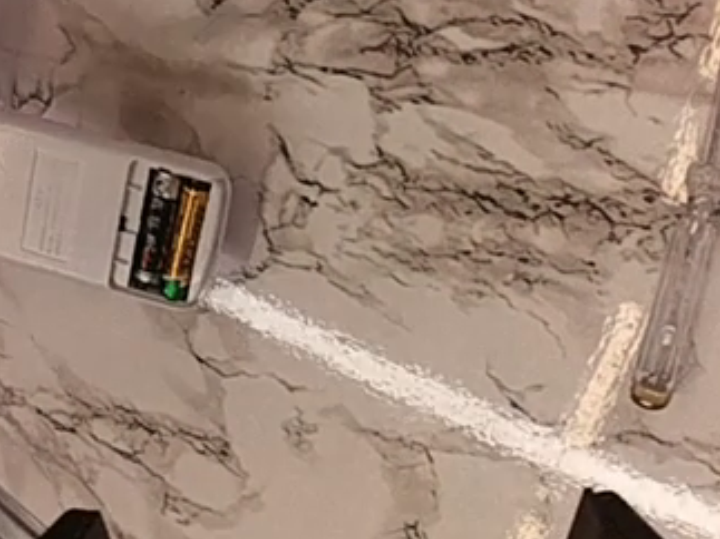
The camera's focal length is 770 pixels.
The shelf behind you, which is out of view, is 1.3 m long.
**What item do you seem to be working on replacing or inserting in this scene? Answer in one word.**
Batteries

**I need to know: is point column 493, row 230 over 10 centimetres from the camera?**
Yes.

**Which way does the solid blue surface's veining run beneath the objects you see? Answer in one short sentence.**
The surface isn't solid blue; it is a pale, marble-patterned one with dark veins running mostly diagonally.

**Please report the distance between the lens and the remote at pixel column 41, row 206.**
25.0 centimetres.

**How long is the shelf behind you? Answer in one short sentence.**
The shelf behind me is 1.3 m long.

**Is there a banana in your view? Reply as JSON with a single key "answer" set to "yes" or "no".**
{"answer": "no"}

